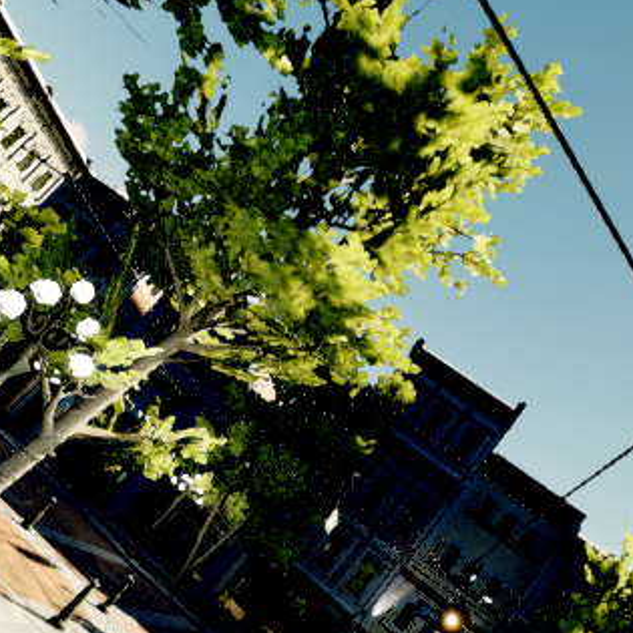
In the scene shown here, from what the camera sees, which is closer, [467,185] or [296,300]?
[467,185]

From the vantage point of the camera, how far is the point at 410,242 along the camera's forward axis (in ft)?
25.2

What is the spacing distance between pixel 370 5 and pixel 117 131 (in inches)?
123

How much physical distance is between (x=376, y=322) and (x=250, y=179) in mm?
2269

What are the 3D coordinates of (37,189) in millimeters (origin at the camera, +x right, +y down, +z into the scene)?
(-15585, -6721, 37158)

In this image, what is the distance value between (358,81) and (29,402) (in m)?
26.2

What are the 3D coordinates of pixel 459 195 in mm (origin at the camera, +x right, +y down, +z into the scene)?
(1601, -1286, 7658)

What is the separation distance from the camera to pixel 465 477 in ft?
83.7

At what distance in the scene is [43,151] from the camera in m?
36.1

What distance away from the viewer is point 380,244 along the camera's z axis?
8.08m

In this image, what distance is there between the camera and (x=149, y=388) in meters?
28.2

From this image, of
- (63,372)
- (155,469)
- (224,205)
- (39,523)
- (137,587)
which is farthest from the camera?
(137,587)

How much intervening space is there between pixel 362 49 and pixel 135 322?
2650 cm

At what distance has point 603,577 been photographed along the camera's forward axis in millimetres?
19880

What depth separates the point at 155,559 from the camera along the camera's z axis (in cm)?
2525

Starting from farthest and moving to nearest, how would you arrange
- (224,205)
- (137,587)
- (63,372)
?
(137,587) > (224,205) > (63,372)

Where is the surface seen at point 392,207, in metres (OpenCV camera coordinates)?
(0.90, -1.22, 8.07)

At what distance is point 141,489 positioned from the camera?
25.9 m

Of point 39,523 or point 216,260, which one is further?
point 39,523

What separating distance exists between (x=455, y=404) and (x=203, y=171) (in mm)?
21860

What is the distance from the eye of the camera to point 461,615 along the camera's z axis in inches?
571

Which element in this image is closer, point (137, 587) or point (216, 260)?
point (216, 260)

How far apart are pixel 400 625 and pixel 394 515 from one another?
14.2ft
